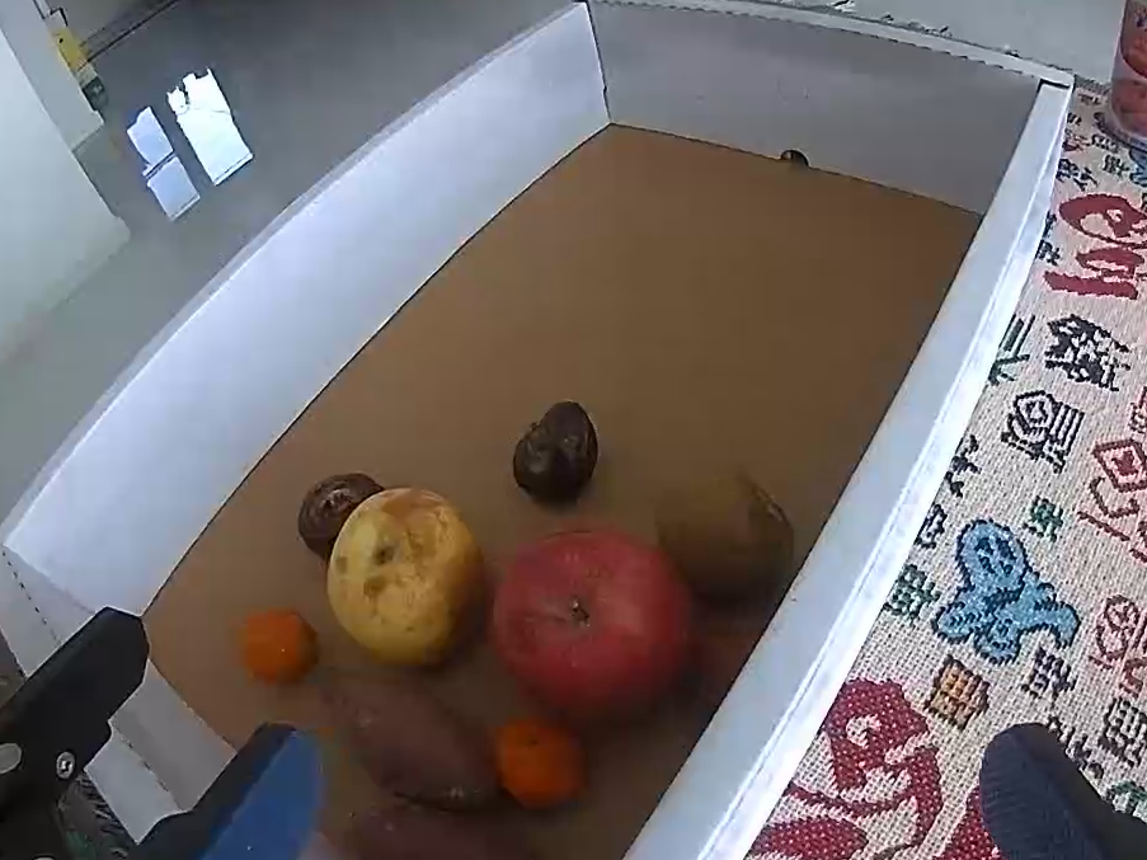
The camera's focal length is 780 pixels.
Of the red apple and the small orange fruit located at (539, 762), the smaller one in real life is the small orange fruit.
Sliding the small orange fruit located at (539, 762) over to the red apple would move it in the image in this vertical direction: up.
